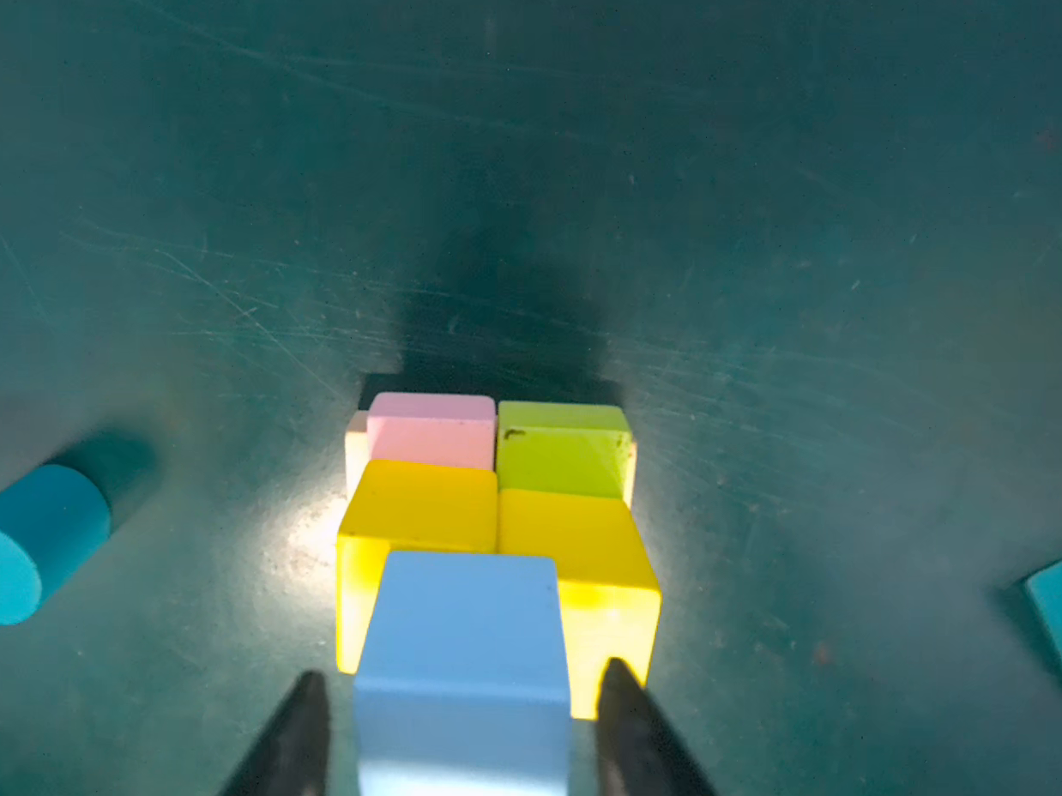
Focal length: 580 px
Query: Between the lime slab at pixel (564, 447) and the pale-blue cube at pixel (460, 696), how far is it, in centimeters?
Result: 6.3 cm
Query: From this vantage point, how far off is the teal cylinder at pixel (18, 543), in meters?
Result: 0.149 m
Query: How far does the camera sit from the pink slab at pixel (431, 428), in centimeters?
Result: 13.1 cm
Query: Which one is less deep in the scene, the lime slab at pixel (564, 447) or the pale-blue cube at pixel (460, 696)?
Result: the pale-blue cube
